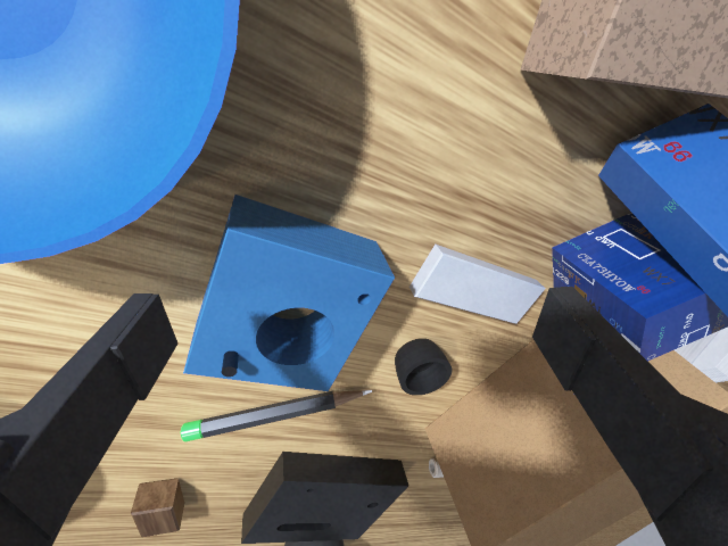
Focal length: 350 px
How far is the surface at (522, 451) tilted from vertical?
0 degrees
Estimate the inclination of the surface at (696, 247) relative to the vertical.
0 degrees
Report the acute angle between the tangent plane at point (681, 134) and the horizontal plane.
62 degrees
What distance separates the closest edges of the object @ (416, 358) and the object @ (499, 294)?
3.1 cm
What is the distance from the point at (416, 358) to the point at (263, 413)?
10.1 cm
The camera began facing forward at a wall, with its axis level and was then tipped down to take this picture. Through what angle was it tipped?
54 degrees
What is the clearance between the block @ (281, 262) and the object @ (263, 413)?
3.9 cm
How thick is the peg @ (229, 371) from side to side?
0.6 cm
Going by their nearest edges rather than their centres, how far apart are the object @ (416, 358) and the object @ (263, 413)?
2.1 cm
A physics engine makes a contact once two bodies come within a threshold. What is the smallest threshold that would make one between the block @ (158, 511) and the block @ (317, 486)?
5.0 cm
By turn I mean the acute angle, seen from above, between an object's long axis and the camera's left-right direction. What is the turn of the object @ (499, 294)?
26 degrees
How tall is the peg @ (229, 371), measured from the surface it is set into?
0.9 cm
